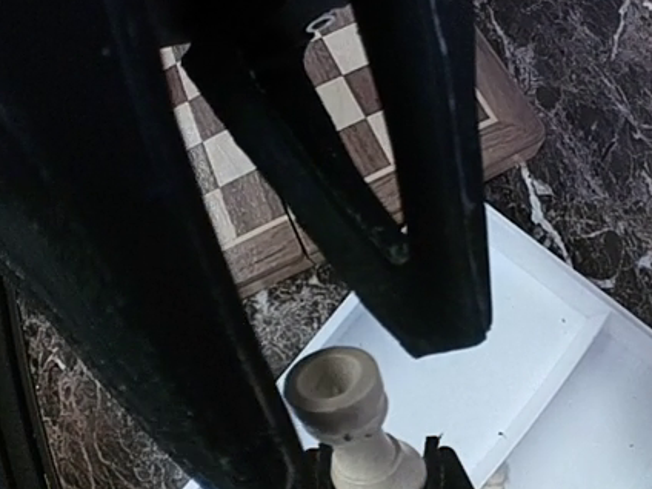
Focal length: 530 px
Distance of point (228, 169) from the lens, in meters?
roughly 0.282m

Say how much deeper point (357, 289) sits than point (54, 192). Report lengths in meters.
roughly 0.048m

camera distance: point (555, 285) less than point (316, 157)? Write 1 for yes and 0 for no.
0

So how far away from us is point (457, 271) in this picture, in meters?
roughly 0.068m

